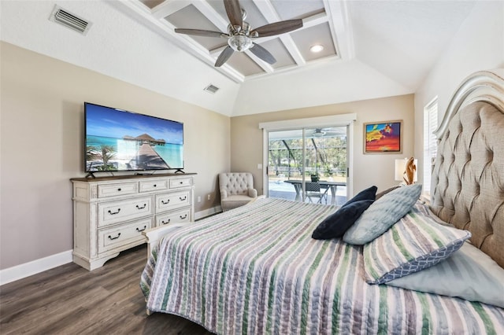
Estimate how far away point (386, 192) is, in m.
2.082
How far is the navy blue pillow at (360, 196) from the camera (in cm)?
189.5
